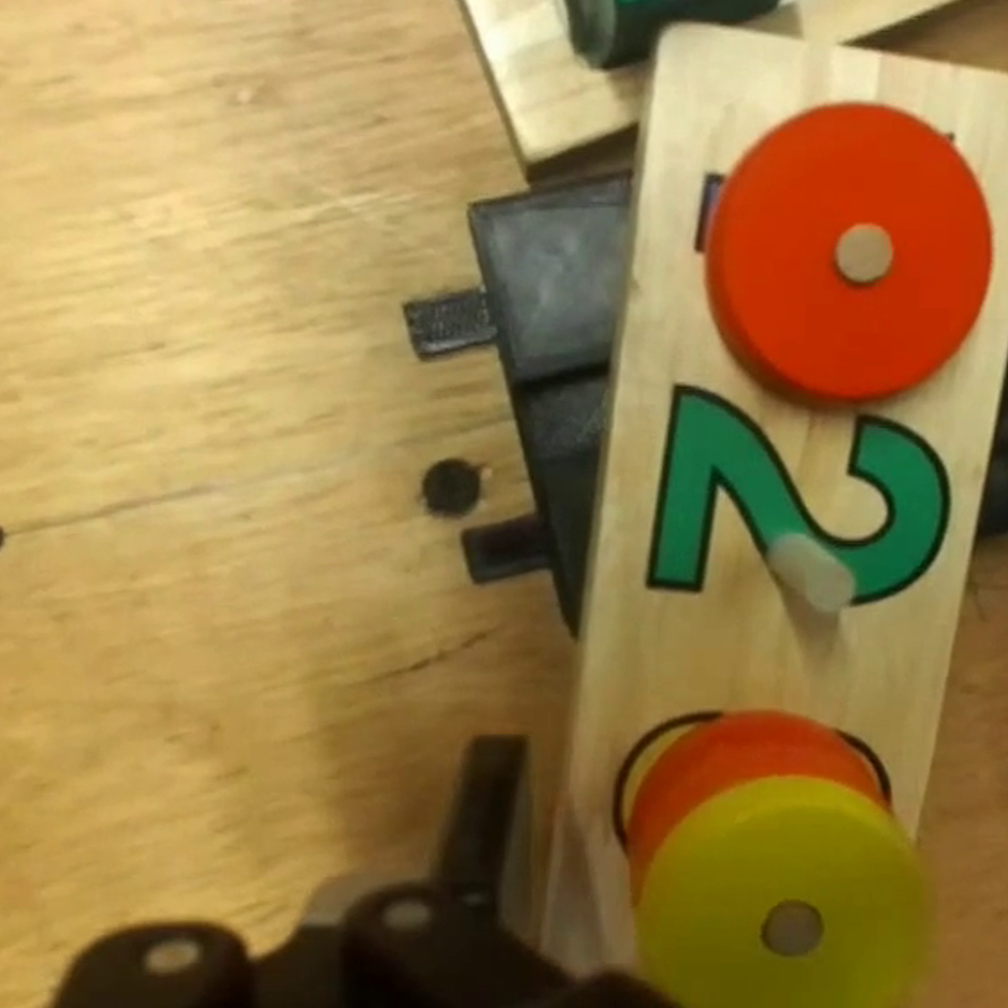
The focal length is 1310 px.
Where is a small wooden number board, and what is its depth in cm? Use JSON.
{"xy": [749, 468], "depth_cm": 17.9}
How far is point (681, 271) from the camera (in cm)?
17.2
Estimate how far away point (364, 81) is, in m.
0.193
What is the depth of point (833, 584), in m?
0.164
